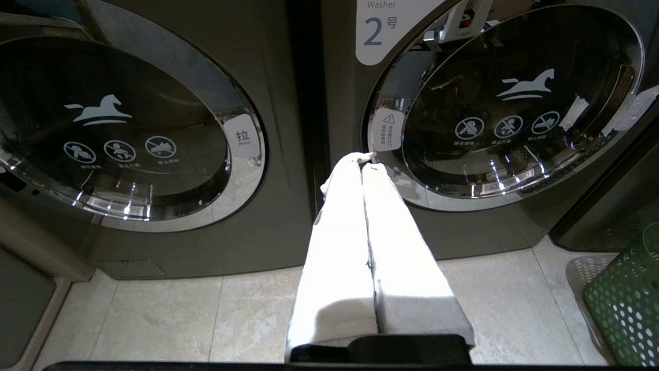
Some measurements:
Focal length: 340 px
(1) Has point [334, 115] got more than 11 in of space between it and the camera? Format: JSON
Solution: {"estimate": true}
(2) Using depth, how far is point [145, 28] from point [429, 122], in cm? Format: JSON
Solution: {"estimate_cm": 47.2}
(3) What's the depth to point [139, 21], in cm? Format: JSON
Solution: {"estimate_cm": 44.8}
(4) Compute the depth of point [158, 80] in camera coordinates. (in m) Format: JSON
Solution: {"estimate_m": 0.525}
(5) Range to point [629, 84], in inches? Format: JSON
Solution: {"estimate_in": 22.9}
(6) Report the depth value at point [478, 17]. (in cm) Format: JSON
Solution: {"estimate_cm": 46.8}
